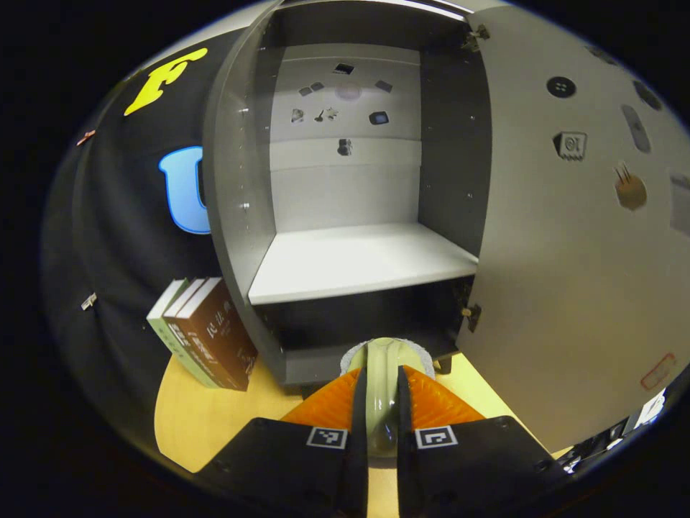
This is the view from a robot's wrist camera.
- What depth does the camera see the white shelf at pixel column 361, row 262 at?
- 35 centimeters
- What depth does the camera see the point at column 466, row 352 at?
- 34 centimeters
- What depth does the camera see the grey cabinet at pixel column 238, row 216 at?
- 29 centimeters
